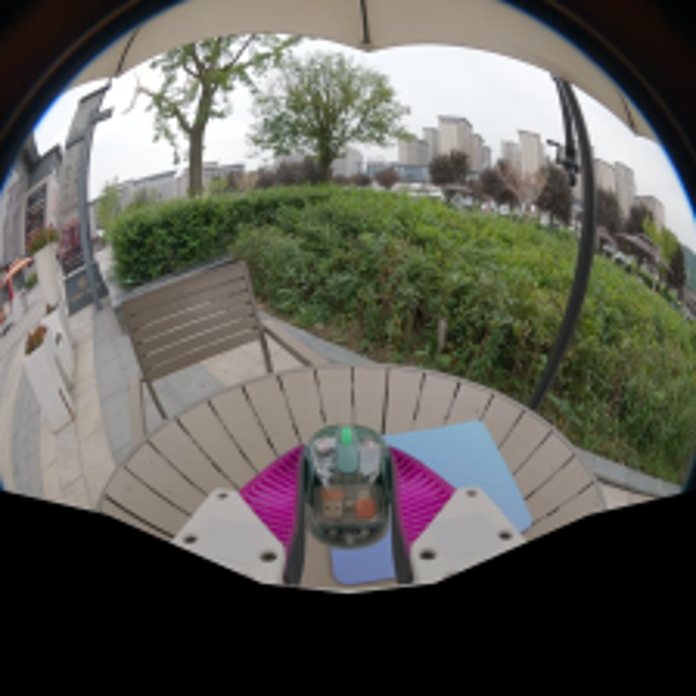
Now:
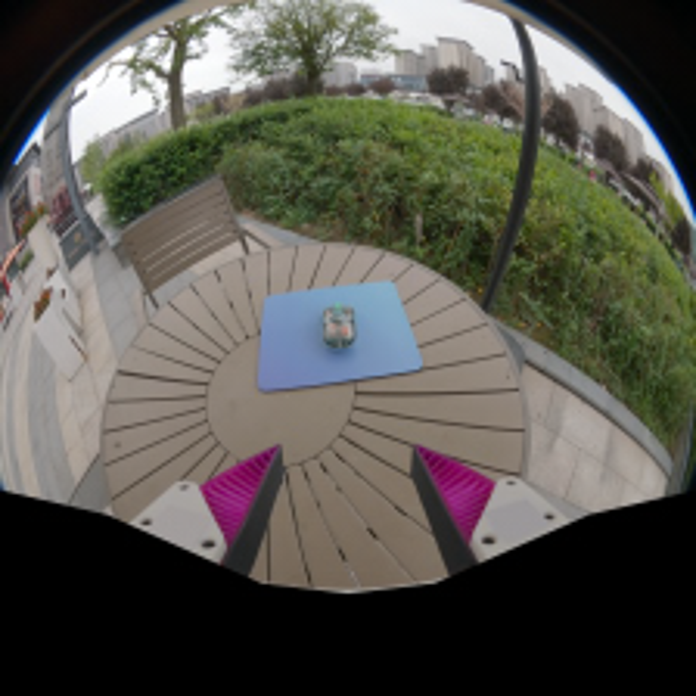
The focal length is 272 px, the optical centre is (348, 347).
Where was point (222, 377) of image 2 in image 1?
hidden
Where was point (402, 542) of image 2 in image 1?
out of view
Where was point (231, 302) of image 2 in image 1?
[269, 438]
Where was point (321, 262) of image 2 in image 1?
[388, 392]
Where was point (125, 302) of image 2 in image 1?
[121, 374]
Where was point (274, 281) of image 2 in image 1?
[331, 415]
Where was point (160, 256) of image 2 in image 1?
[164, 341]
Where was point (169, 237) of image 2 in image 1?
[177, 320]
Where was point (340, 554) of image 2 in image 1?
out of view
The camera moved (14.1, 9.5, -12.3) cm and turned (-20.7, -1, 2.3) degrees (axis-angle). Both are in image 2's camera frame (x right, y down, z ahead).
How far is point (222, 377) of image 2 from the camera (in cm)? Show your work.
In image 1: hidden, so can't triangulate
Depth ≈ 42.5 cm
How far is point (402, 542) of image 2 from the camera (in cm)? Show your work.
In image 1: out of view, so can't triangulate
Depth ≈ 27.0 cm
